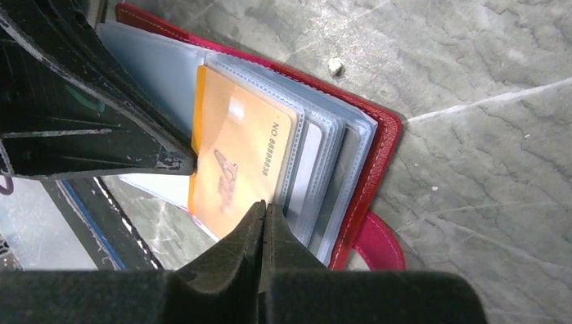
What's the distance from my viewpoint to point (538, 236), in millimetres?
Answer: 111 mm
What's the distance from my viewpoint to point (119, 218), in millimetres?
Answer: 297 mm
What's the distance from my viewpoint to point (491, 78), in millimetres?
Answer: 104 mm
What's the distance from my viewpoint to point (566, 268), in millimetres?
Answer: 109 mm
What's the distance from my viewpoint to point (72, 51), in millimetres?
Answer: 140 mm
What's the distance from my viewpoint to point (97, 286), in millimetres?
Answer: 32 mm
